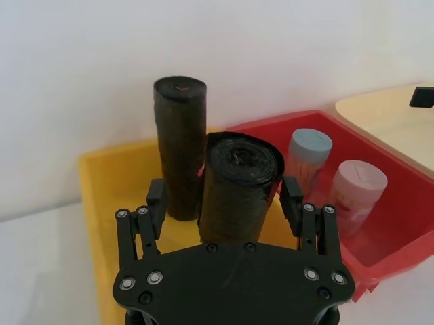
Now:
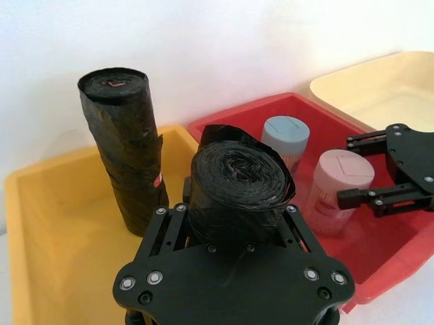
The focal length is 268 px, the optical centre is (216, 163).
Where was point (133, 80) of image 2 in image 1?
[195, 87]
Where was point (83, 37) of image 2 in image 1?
[155, 50]
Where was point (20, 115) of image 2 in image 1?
[98, 107]
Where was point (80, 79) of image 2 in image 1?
[155, 82]
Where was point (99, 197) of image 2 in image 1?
[144, 184]
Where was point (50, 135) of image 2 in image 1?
[116, 126]
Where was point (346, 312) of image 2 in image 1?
[355, 300]
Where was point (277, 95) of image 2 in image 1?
[304, 111]
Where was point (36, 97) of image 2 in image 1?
[113, 94]
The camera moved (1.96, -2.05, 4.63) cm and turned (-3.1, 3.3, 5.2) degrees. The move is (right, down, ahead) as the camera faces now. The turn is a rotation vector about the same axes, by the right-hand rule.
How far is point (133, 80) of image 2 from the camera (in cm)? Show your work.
In image 1: (195, 87)
Lens distortion: small
Without the rotation = (195, 87) rotated by (3.1, -3.3, -5.2) degrees = (171, 73)
Disparity in x = 171 - 133 = 38 px
Pixels from centre = 171 - 216 = -45 px
Depth = (focal length * move right - pixels from centre * move ahead) / disparity = (268 * 1.96 - (-45) * 4.63) / 38 = (525.28 - (-208.35)) / 38 = 733.63 / 38 = 19.3 cm
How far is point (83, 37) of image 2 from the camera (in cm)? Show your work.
In image 1: (155, 50)
Lens distortion: small
Without the rotation = (155, 50) rotated by (3.1, -3.3, -5.2) degrees = (126, 38)
Disparity in x = 126 - 83 = 43 px
Pixels from centre = 126 - 216 = -90 px
Depth = (focal length * move right - pixels from centre * move ahead) / disparity = (268 * 1.96 - (-90) * 4.63) / 43 = (525.28 - (-416.7)) / 43 = 941.98 / 43 = 21.9 cm
